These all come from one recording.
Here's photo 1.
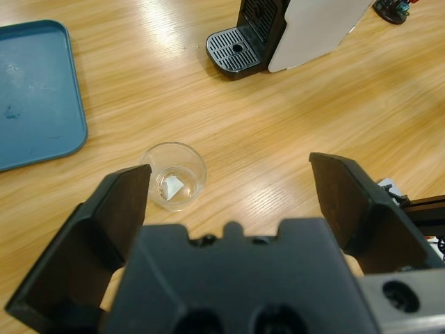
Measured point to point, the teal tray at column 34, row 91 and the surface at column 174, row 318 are 40.3 centimetres apart.
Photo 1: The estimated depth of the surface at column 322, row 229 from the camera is 5.6 centimetres.
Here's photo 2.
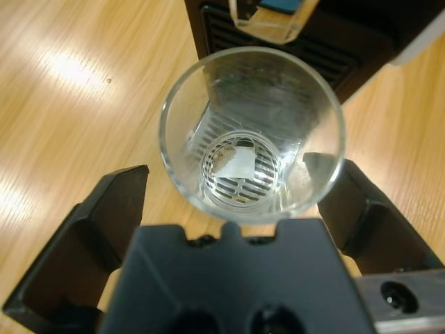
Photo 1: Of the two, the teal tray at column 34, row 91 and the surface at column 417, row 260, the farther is the teal tray at column 34, row 91.
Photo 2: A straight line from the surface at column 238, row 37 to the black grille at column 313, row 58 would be 3.4 centimetres long.
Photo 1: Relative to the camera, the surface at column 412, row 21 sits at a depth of 53.3 centimetres.
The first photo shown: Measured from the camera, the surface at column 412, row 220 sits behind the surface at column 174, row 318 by 24.8 centimetres.
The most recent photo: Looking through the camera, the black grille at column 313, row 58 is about 8.9 centimetres away.
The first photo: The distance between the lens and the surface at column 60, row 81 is 30.6 centimetres.
